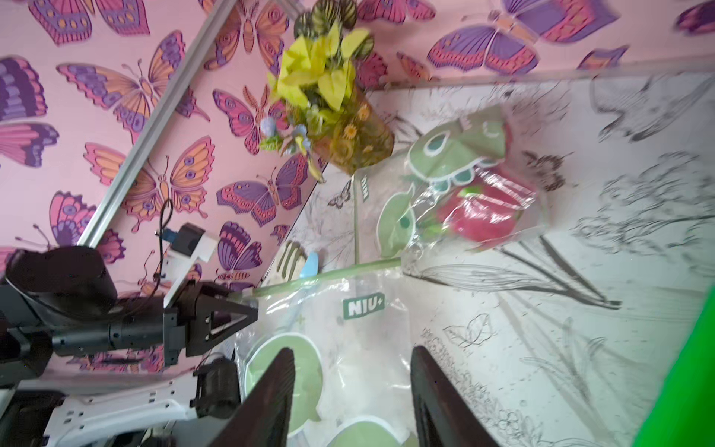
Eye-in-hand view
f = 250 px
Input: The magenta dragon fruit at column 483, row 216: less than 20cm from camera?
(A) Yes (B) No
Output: B
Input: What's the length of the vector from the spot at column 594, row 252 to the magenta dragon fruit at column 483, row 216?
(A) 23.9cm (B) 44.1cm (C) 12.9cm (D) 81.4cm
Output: C
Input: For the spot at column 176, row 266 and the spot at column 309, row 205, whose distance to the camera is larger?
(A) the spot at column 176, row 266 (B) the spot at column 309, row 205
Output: B
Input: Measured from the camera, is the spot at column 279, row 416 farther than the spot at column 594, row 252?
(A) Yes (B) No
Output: B
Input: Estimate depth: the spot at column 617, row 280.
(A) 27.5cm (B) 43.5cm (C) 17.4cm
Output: A
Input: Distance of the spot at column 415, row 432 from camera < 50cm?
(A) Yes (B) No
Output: A
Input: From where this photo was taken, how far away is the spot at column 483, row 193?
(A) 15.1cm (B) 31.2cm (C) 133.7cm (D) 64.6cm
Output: B
